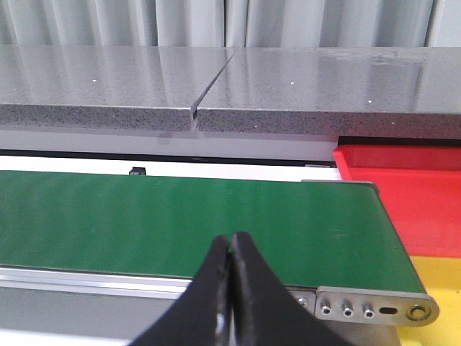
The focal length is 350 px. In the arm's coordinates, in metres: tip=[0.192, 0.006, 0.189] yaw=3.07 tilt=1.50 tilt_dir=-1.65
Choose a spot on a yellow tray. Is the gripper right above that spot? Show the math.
Yellow tray: pixel (439, 277)
Spot straight below the gripper: below the image
Gap right in the image ≈ 0.187 m
Gap up in the image ≈ 0.166 m
Image right, in the arm's axes = (cos(yaw), sin(yaw)) = (cos(3.07), sin(3.07)) = (-0.997, 0.072)
Image up, in the arm's axes = (-sin(yaw), cos(yaw)) = (-0.072, -0.997)
Move = gap right × image right + gap up × image up = 0.187 × (-0.997, 0.072) + 0.166 × (-0.072, -0.997) = (-0.198, -0.152) m
New position = tip + move = (0.192, 0.006) + (-0.198, -0.152) = (-0.006, -0.146) m
Length of the move = √((-0.198)² + (-0.152)²) = 0.250 m
Lined up (within 0.02 m)? 0.250 ≥ 0.02, so no
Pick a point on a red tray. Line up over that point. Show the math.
Red tray: pixel (411, 194)
Spot straight below the gripper: below the image
Gap right in the image ≈ 0.239 m
Gap up in the image ≈ 0.332 m
Image right, in the arm's axes = (cos(yaw), sin(yaw)) = (cos(3.07), sin(3.07)) = (-0.997, 0.072)
Image up, in the arm's axes = (-sin(yaw), cos(yaw)) = (-0.072, -0.997)
Move = gap right × image right + gap up × image up = 0.239 × (-0.997, 0.072) + 0.332 × (-0.072, -0.997) = (-0.262, -0.314) m
New position = tip + move = (0.192, 0.006) + (-0.262, -0.314) = (-0.070, -0.308) m
Length of the move = √((-0.262)² + (-0.314)²) = 0.409 m
Lined up before the move (within 0.02 m)? 0.409 ≥ 0.02, so no
